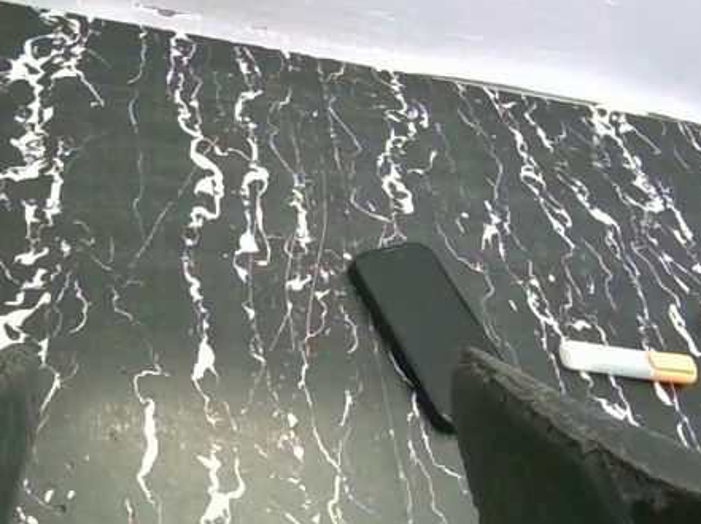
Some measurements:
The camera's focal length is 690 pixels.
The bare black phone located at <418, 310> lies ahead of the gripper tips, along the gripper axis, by 22.8 cm.
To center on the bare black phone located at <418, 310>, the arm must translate right.
